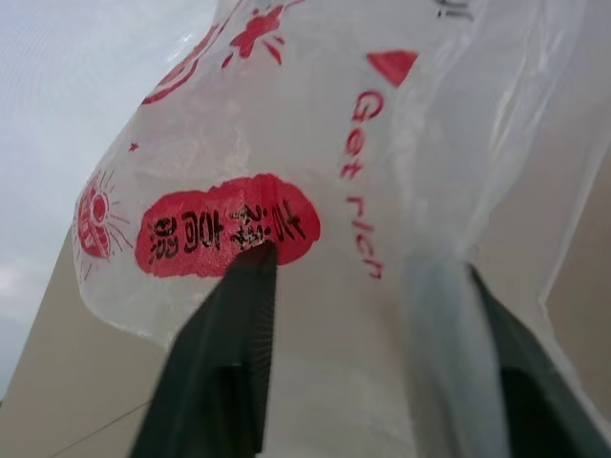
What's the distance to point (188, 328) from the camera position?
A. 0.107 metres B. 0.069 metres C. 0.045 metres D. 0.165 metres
B. 0.069 metres
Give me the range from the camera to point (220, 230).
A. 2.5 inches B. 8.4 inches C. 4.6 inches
C. 4.6 inches
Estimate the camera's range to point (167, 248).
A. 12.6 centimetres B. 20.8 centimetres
A. 12.6 centimetres
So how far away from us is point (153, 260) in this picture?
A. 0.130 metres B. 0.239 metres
A. 0.130 metres
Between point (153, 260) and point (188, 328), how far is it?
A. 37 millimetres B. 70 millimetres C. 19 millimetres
B. 70 millimetres
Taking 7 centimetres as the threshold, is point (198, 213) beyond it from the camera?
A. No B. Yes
B. Yes
